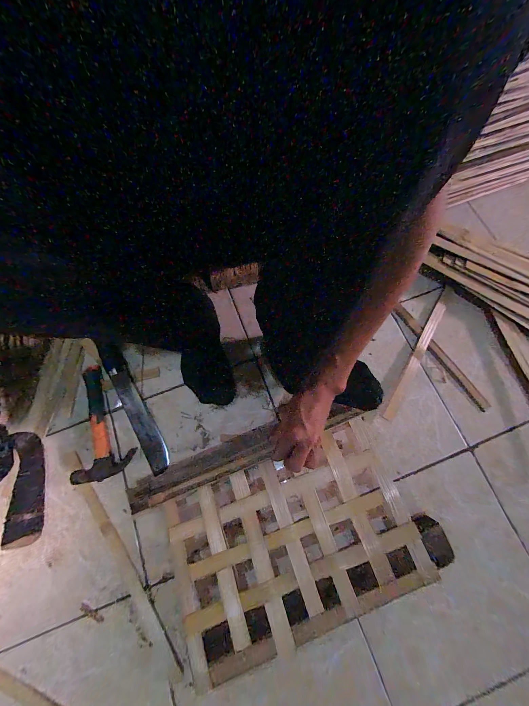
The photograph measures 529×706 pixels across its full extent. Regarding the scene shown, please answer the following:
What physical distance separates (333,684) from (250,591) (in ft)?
0.657

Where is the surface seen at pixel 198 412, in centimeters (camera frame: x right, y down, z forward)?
(-12.6, 11.4, 49.6)

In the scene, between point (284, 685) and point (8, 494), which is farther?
point (8, 494)

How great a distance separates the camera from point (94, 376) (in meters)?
0.507

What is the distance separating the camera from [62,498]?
0.452 meters

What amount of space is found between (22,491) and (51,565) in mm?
131

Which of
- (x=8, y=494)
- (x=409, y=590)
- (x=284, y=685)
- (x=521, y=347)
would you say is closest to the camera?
(x=409, y=590)

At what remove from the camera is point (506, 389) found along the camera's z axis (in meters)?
0.492

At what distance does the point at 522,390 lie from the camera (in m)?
0.486

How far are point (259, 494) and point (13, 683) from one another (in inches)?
18.31

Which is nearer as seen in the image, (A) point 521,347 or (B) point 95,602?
(B) point 95,602

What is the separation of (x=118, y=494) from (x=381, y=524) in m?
0.431

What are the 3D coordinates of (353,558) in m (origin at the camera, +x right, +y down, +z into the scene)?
(0.124, 0.285, 0.361)

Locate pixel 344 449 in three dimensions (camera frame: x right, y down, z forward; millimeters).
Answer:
(127, 154, 415)

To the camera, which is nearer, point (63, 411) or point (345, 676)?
point (345, 676)

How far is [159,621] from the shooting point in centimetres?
40.4

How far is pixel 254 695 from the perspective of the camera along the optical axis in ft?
1.221

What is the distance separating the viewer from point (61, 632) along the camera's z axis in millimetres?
394

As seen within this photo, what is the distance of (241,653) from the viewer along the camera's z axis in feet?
1.079

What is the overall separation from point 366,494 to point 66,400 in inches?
21.99

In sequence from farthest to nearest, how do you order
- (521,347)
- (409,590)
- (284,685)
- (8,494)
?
(521,347) → (8,494) → (284,685) → (409,590)

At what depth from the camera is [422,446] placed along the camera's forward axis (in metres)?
0.471

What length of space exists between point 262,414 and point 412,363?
30.9 cm
